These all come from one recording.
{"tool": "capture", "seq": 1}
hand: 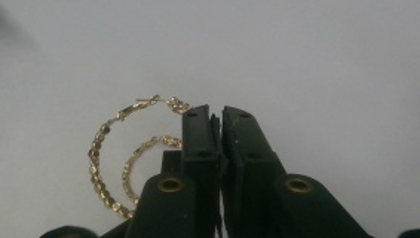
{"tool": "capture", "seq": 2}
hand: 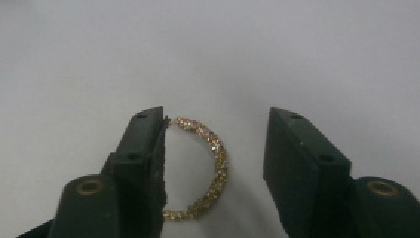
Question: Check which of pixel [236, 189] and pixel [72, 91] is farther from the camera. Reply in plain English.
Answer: It would be pixel [72, 91].

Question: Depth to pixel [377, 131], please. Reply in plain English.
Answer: 14.4 centimeters from the camera.

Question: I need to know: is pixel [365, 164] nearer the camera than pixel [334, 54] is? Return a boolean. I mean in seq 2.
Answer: True

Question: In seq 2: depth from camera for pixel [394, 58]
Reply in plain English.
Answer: 16.2 centimeters, roughly.

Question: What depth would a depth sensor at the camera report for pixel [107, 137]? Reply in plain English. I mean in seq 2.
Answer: 14.6 centimeters, roughly.

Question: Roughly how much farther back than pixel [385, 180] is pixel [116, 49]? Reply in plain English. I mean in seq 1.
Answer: By about 5.2 centimeters.

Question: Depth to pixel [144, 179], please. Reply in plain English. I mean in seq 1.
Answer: Approximately 17.6 centimeters.

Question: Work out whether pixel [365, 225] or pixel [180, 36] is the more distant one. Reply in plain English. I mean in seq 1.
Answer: Probably pixel [180, 36].

